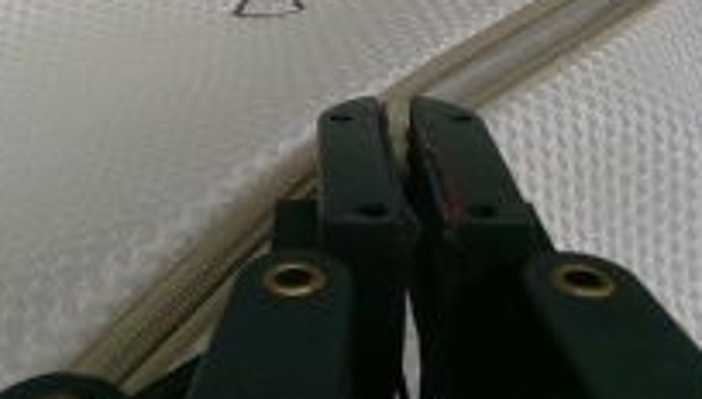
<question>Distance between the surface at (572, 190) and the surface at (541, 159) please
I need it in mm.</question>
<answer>10 mm</answer>
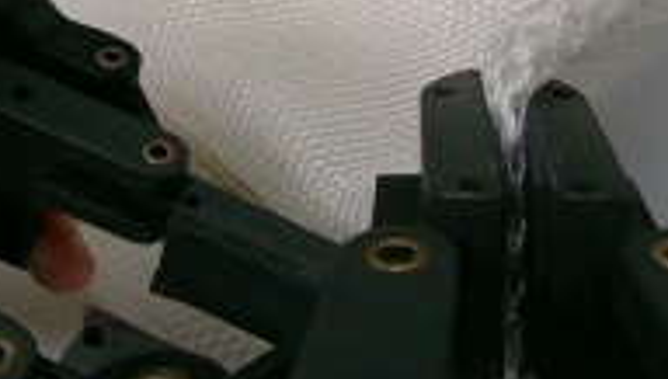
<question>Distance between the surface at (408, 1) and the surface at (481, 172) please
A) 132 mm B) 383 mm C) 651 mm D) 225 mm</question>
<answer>A</answer>
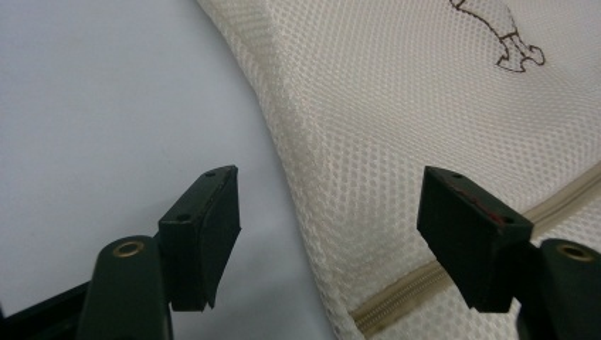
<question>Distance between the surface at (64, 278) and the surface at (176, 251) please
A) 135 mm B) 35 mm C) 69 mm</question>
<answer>C</answer>
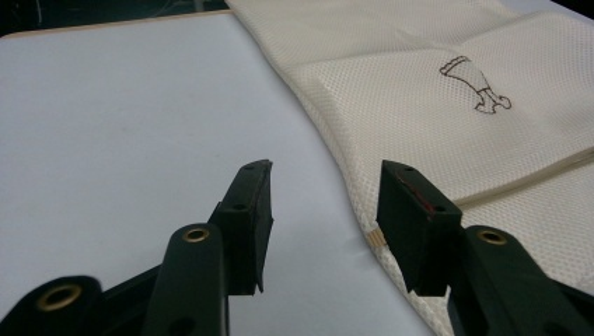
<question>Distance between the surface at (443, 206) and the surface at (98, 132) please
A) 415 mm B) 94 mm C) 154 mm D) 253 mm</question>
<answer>D</answer>
